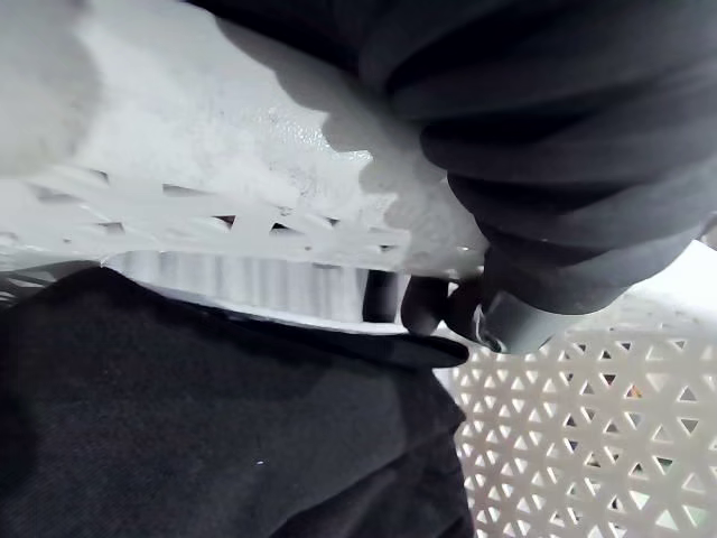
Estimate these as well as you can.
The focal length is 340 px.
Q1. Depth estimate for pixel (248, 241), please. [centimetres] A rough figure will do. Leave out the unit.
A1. 9

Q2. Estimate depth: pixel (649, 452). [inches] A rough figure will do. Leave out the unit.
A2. 7

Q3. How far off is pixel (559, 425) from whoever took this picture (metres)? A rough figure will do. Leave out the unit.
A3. 0.18

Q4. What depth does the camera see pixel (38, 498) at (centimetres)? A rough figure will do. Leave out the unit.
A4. 8

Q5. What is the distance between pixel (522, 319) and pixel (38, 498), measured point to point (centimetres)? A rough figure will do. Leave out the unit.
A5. 13

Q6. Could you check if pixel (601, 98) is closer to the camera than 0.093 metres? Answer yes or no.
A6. yes

